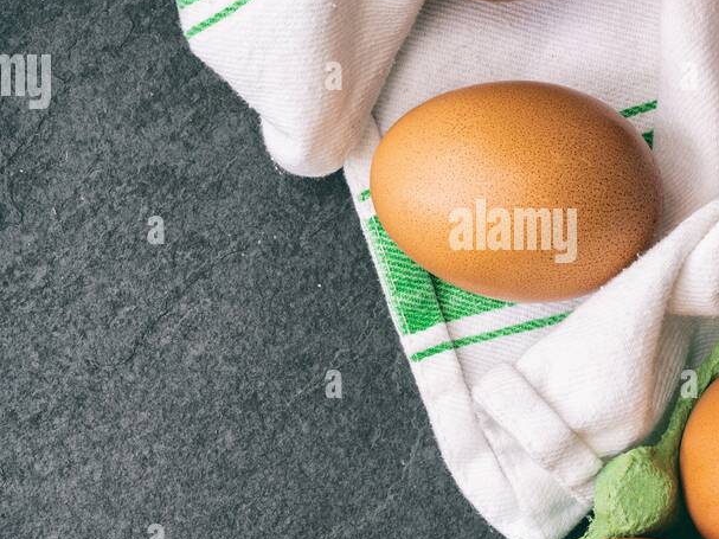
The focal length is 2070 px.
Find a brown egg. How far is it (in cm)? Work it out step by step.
Pixel: (515, 190)
Endpoints: (371, 173), (657, 206)
Apparent size = √((657 − 371)² + (206 − 173)²) = 288 px
Physical size ≈ 5.7 cm
Distance = focal length × physical size ÷ apparent size = 2070 × 5.7 ÷ 288 = 41.0 cm
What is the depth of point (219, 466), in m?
0.455
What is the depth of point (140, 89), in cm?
45.6
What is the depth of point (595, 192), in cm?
40.8
